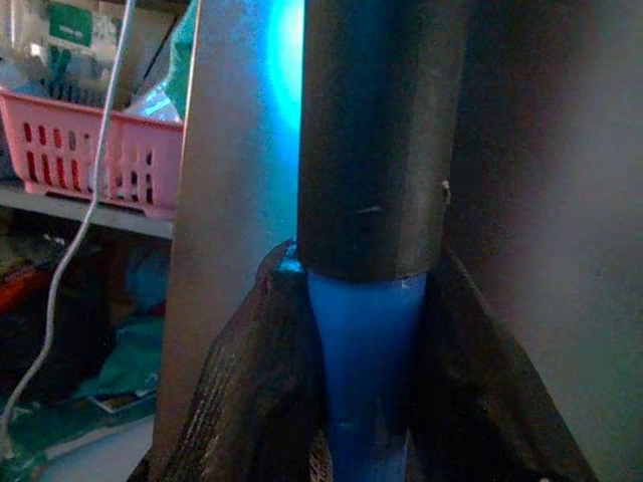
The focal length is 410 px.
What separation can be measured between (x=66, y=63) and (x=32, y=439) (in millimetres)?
545

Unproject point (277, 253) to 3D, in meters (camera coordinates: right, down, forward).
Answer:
(-0.008, 0.003, 0.075)

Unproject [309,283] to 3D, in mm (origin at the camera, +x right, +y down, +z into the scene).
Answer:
(-2, 8, 67)

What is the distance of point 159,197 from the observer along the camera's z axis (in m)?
0.503

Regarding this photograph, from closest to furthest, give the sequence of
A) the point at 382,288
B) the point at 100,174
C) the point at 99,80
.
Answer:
1. the point at 382,288
2. the point at 100,174
3. the point at 99,80

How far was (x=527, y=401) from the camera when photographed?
0.057 meters

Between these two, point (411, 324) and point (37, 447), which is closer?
point (411, 324)

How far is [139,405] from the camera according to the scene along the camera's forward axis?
61.7cm

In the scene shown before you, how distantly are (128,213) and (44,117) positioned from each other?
145 millimetres

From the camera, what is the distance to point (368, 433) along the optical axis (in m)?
0.071

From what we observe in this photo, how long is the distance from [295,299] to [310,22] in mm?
42

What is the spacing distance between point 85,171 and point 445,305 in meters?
0.545

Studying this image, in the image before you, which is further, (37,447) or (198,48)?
(37,447)

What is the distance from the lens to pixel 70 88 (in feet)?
2.127

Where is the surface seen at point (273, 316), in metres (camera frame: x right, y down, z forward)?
(-0.007, 0.013, 0.063)

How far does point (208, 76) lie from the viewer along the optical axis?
22.1 centimetres

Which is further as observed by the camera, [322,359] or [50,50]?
[50,50]

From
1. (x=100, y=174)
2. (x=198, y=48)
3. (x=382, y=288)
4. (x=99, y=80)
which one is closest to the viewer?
(x=382, y=288)

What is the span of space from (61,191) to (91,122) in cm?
10.7

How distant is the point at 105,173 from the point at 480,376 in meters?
0.536

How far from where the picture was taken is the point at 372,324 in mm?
63

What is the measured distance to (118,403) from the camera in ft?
2.010

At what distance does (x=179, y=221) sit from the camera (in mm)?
252
